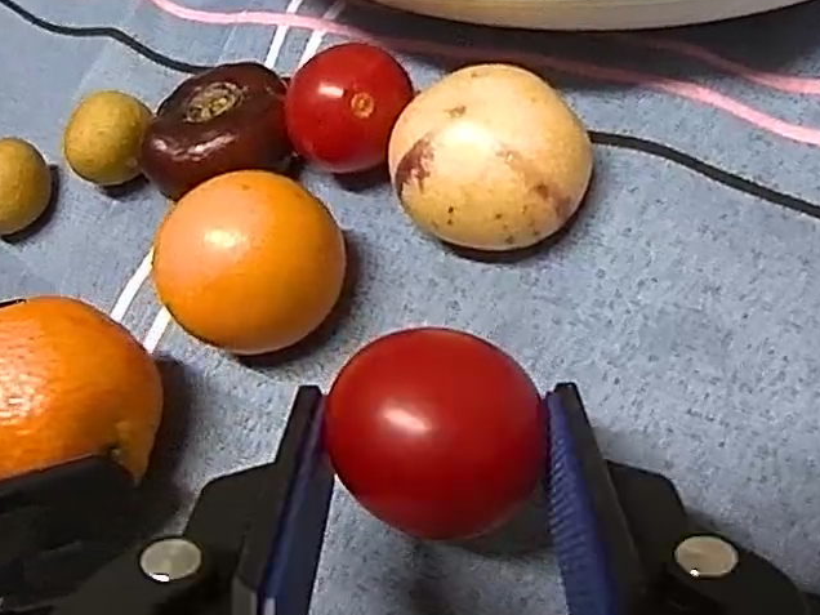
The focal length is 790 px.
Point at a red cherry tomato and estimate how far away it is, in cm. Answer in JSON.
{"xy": [435, 433], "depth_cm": 10.2}
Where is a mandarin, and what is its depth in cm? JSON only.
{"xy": [50, 392], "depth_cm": 12.7}
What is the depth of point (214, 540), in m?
0.082
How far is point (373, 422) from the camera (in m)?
0.105
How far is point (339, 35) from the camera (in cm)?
21.3
